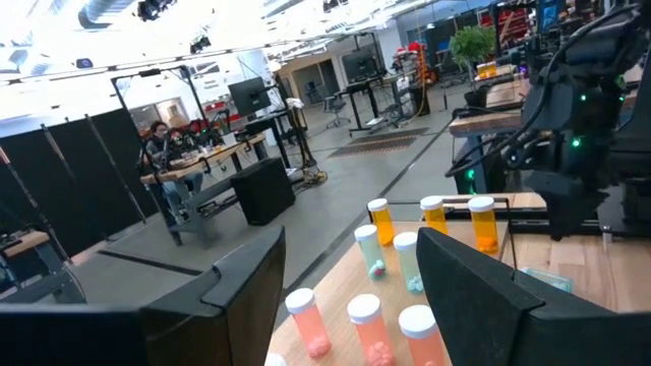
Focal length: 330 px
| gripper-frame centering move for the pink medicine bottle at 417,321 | Right by 5.3 cm, then down by 11.4 cm. |
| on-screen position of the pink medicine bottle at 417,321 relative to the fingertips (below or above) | Below. |
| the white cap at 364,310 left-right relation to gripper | Right. |
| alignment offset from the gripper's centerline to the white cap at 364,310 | Right by 1.8 cm, then down by 12.3 cm. |
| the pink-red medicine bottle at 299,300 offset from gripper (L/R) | Left by 3.5 cm. |
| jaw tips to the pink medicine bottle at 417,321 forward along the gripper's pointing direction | 8.9 cm. |
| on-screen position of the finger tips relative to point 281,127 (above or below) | Below. |
